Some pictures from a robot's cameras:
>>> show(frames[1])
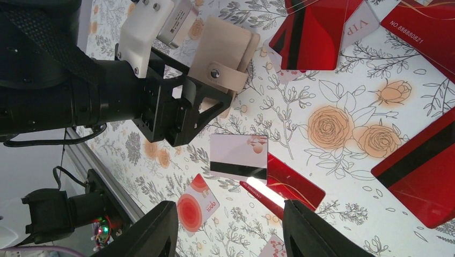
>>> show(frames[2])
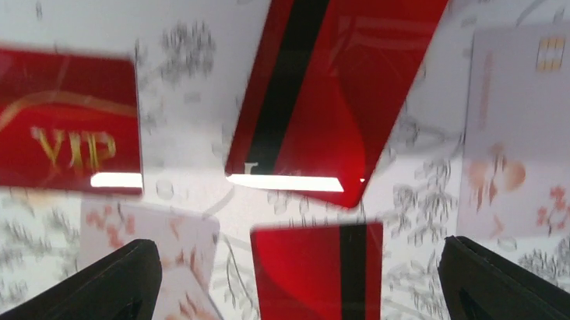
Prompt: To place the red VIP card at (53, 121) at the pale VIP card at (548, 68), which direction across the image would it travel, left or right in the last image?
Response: right

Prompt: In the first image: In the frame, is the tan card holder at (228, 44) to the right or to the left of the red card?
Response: left

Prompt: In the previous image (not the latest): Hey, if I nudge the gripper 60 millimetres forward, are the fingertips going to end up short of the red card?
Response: yes

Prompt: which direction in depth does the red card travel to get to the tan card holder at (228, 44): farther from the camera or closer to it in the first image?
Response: farther

